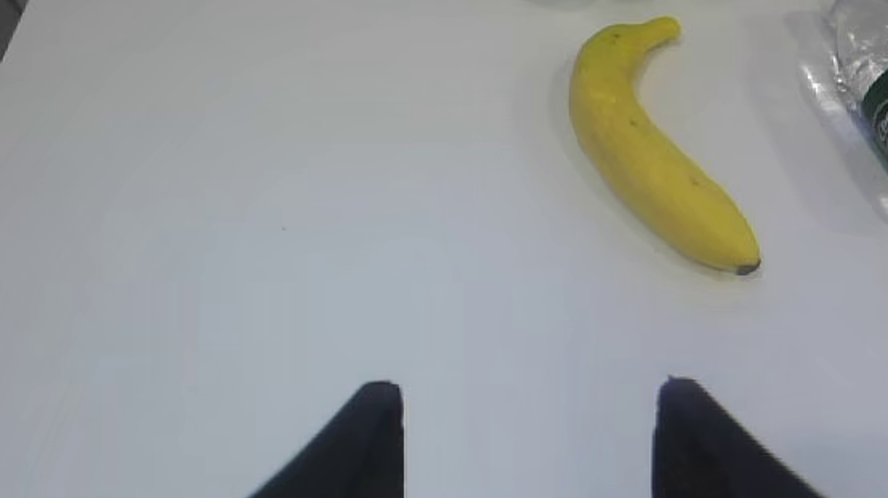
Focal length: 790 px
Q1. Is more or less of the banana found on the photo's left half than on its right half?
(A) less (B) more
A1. (A)

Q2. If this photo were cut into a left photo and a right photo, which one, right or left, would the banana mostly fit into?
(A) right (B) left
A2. (A)

